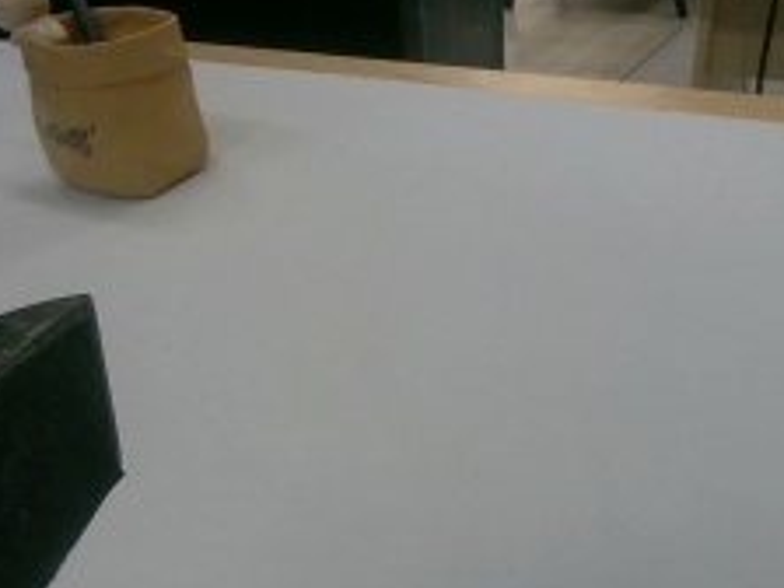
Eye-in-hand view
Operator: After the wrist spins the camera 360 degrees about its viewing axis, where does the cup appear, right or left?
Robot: left
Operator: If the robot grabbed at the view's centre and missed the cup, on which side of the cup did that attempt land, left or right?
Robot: right
